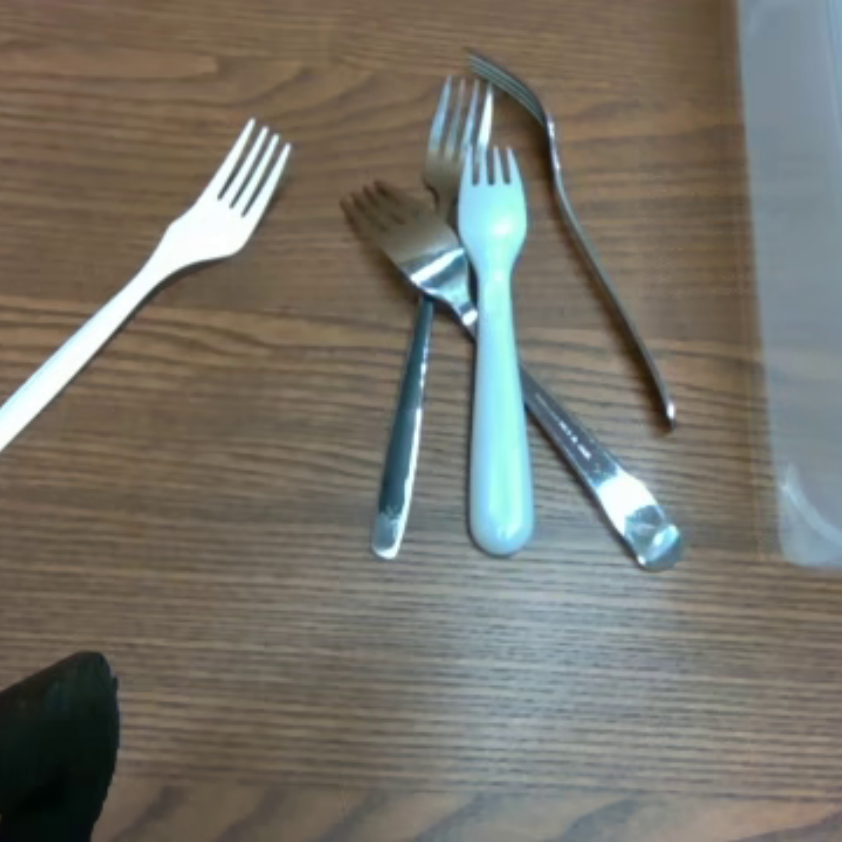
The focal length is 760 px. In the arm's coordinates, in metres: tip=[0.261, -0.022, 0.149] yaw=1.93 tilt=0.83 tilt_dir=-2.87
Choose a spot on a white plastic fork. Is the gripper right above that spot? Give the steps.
White plastic fork: at (492, 195)
Going straight down, the gripper lands at: (435, 705)
Error right in the image ~ 0.014 m
Error up in the image ~ 0.180 m
Image right, in the arm's axes = (cos(yaw), sin(yaw)) = (cos(1.93), sin(1.93)) = (-0.352, 0.936)
Image up, in the arm's axes = (-sin(yaw), cos(yaw)) = (-0.936, -0.352)
Move = error right * image right + error up * image up = 0.014 * (-0.352, 0.936) + 0.180 * (-0.936, -0.352) = (-0.173, -0.050) m
Goal = tip + move = (0.261, -0.022) + (-0.173, -0.050) = (0.088, -0.072) m
Length of the move = sqrt((-0.173)**2 + (-0.050)**2) = 0.180 m
Lined up (within 0.02 m)? 0.180 >= 0.02, so no
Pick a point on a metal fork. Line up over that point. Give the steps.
Metal fork: at (492, 71)
Going straight down, the gripper lands at: (435, 705)
Error right in the image ~ 0.016 m
Error up in the image ~ 0.261 m
Image right, in the arm's axes = (cos(yaw), sin(yaw)) = (cos(1.93), sin(1.93)) = (-0.352, 0.936)
Image up, in the arm's axes = (-sin(yaw), cos(yaw)) = (-0.936, -0.352)
Move = error right * image right + error up * image up = 0.016 * (-0.352, 0.936) + 0.261 * (-0.936, -0.352) = (-0.250, -0.077) m
Goal = tip + move = (0.261, -0.022) + (-0.250, -0.077) = (0.011, -0.099) m
Length of the move = sqrt((-0.250)**2 + (-0.077)**2) = 0.262 m
Lined up before the move (within 0.02 m)? 0.262 >= 0.02, so no
